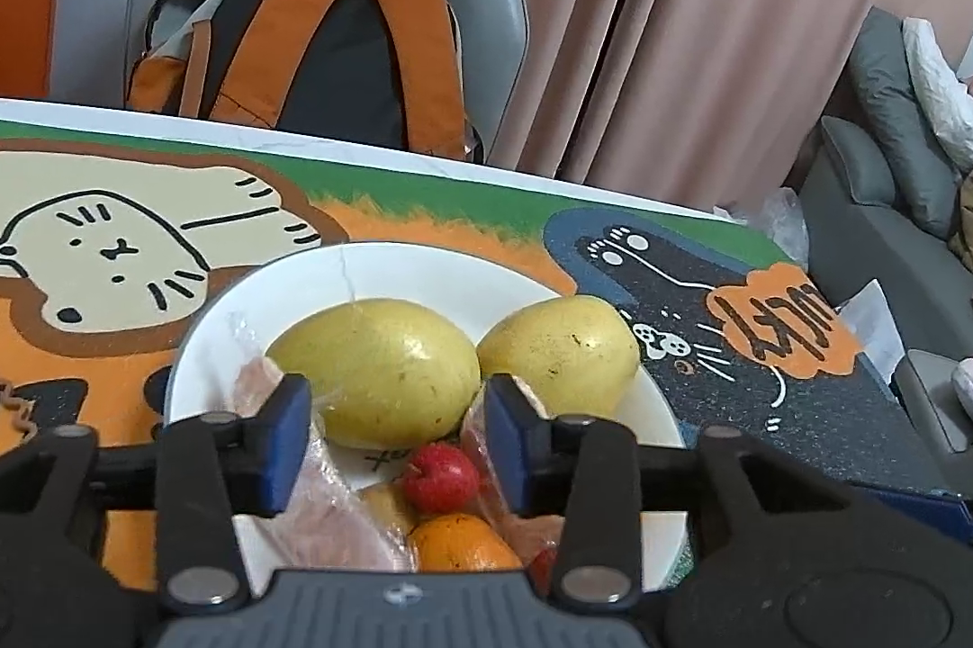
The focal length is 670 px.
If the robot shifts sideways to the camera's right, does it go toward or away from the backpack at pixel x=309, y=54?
away from
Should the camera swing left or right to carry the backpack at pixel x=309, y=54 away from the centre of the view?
right
